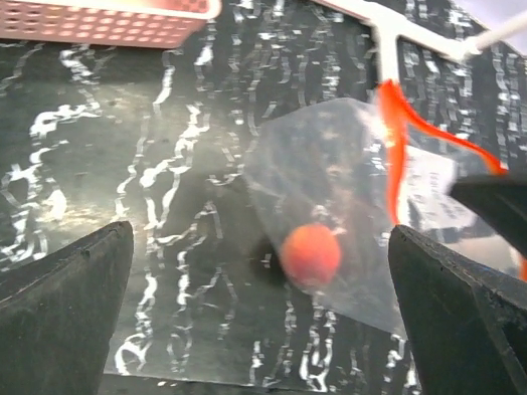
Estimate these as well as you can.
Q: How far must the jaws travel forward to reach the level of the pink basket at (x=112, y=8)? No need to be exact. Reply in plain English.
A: 27 cm along the approach axis.
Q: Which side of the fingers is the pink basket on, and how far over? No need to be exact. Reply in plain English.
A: Roughly 13 cm to the left.
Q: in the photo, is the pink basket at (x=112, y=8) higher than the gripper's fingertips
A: Yes.
